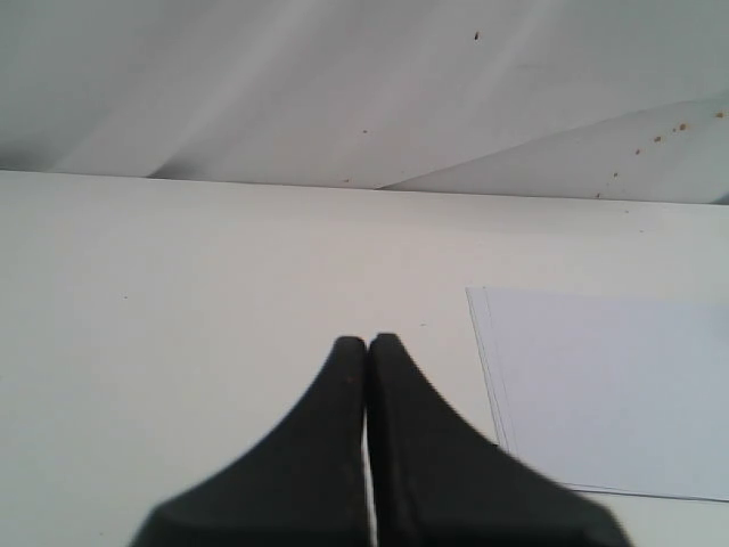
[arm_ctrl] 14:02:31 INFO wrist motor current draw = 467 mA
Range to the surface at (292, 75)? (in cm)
The camera is 55.4 cm from the surface at (292, 75).
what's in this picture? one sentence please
a dark two-fingered gripper points over a mostly bare white surface with a flat pale sheet on the right and a grey, speckled backdrop behind.
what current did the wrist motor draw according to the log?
467 mA
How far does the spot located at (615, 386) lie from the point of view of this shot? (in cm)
Estimated at 40.4 cm.
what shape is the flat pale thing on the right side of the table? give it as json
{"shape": "rectangle"}
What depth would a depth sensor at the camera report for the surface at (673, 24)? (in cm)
The depth is 51.3 cm.
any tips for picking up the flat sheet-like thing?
lift it gently by an edge
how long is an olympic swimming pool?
50 metres
